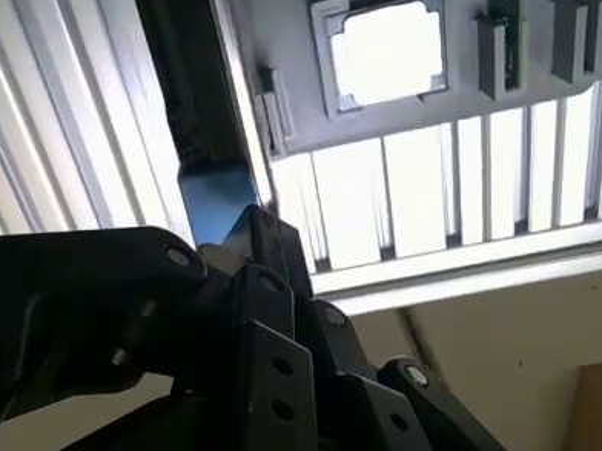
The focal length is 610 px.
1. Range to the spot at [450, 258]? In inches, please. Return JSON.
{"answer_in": 14.7}
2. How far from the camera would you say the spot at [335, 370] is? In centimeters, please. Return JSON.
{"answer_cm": 10.6}
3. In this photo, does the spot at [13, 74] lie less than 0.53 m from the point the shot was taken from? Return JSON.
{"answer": true}
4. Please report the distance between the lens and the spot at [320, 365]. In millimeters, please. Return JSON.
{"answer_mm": 109}
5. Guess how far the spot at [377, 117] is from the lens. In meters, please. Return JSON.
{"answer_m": 0.317}
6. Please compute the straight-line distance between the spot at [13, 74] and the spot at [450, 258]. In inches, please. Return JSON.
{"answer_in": 10.4}
